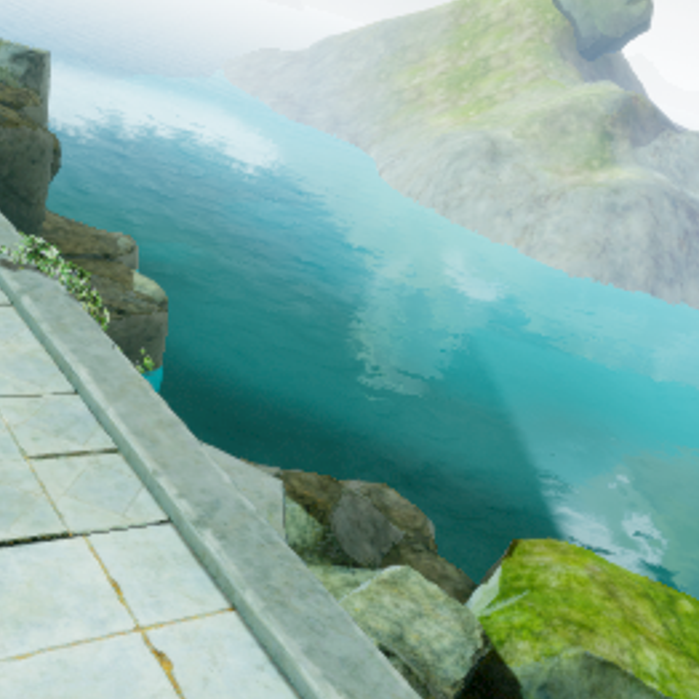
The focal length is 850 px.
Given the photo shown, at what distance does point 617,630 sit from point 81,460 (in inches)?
281

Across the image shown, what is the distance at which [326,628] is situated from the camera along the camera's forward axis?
582 cm

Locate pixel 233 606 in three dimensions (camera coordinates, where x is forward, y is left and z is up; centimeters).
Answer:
(604, 86, -188)

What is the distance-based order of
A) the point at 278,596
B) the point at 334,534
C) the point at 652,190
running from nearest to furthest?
the point at 278,596 → the point at 334,534 → the point at 652,190

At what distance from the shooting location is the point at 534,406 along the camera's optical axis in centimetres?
3736

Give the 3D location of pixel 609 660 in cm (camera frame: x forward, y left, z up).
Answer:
(1024, -298, -367)

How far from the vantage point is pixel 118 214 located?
2034 inches

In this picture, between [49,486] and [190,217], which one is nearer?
[49,486]

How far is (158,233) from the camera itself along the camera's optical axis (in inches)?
1941

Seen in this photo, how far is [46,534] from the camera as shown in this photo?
5996mm

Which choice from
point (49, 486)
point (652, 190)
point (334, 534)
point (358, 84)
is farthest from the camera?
point (358, 84)

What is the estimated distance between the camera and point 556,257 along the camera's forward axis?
43.7 metres

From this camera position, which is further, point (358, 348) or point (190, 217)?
point (190, 217)

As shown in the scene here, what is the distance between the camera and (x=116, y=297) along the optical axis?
1929cm

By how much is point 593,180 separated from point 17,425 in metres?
43.7

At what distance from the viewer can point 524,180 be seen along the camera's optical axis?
46.8 metres

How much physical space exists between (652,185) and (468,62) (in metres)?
22.7

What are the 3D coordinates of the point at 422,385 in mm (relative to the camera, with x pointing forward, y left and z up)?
(36713, -2887, -1643)

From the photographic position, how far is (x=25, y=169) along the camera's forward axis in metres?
15.8

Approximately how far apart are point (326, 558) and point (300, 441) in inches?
934

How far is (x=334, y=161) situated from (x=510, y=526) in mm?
33750

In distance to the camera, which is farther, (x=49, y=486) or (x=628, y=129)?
(x=628, y=129)

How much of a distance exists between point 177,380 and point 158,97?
42.0m
